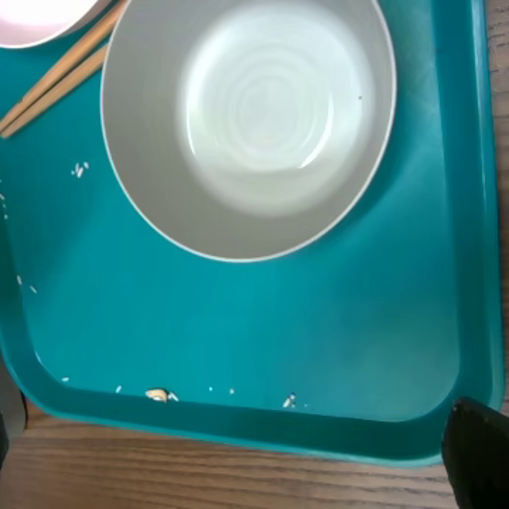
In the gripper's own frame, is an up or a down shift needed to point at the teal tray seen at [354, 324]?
Down.
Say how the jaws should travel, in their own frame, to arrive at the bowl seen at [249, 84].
Right by 1.2 cm, up by 5.4 cm and forward by 15.1 cm.
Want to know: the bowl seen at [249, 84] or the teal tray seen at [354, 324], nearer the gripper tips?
The teal tray.
